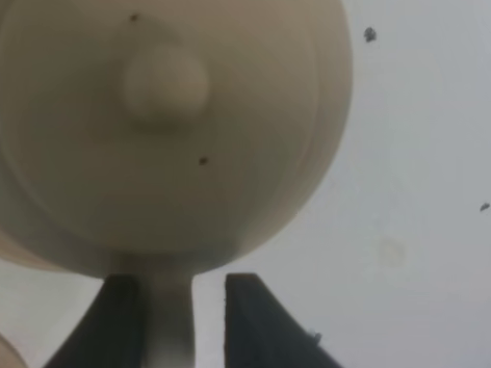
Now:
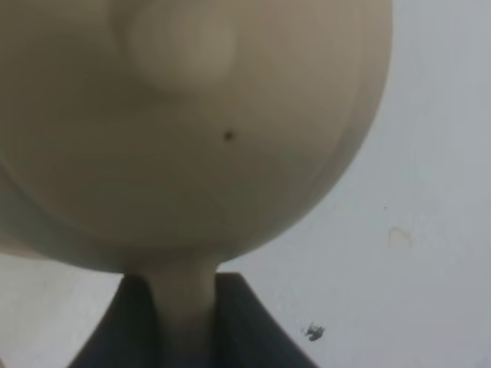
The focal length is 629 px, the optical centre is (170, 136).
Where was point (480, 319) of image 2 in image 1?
[472, 326]
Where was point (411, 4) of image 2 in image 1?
[393, 34]
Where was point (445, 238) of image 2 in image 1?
[435, 249]
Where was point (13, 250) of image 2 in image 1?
[34, 261]
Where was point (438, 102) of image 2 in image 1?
[423, 122]
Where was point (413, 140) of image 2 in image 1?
[400, 158]
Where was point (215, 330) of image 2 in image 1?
on the gripper
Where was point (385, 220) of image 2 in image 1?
[376, 232]
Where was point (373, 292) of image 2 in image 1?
[368, 300]
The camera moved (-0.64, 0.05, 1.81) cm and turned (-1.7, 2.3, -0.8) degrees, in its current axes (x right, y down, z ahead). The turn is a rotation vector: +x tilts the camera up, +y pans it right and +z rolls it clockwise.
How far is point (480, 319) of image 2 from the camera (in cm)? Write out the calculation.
Same point in image 1: (472, 326)
Lens distortion: small
Without the rotation = (472, 326) rotated by (1.7, -2.3, 0.8) degrees = (437, 306)
Shift in x = 437 - 480 = -43 px
Pixels from centre = 437 - 170 = 267 px
Depth = (focal length · move right - pixels from centre · move ahead) / shift = (629 · (-0.64) - 267 · 1.81) / (-43) = (-402.56 - 483.27) / (-43) = -885.83 / (-43) = 20.6 cm
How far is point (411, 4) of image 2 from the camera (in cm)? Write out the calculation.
Same point in image 1: (393, 34)
Lens distortion: small
Without the rotation = (393, 34) rotated by (1.7, -2.3, 0.8) degrees = (368, 19)
Shift in x = 368 - 411 = -43 px
Pixels from centre = 368 - 170 = 198 px
Depth = (focal length · move right - pixels from centre · move ahead) / shift = (629 · (-0.64) - 198 · 1.81) / (-43) = (-402.56 - 358.38) / (-43) = -760.94 / (-43) = 17.7 cm
